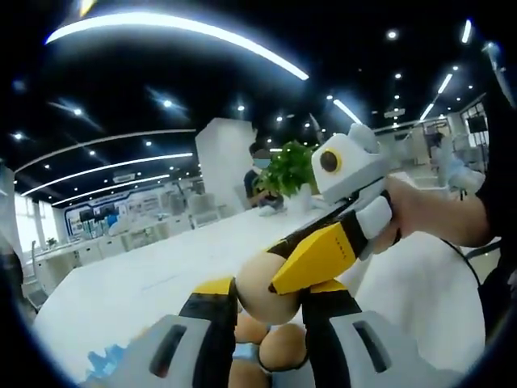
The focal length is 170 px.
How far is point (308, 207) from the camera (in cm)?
82.1
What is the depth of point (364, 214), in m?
0.100
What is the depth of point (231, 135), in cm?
350.6
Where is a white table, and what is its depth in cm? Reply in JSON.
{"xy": [137, 283], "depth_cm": 32.1}
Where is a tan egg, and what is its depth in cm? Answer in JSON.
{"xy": [258, 293], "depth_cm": 8.6}
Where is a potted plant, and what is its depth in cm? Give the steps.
Position in the image: (287, 174)
Edge pixels: (284, 197), (295, 140)
Apparent size = sqrt((295 - 284)**2 + (197 - 140)**2) = 58 px
True size ~ 27.6 cm
Distance from the camera = focal length * true size / apparent size = 170 * 27.6 / 58 = 80.9 cm
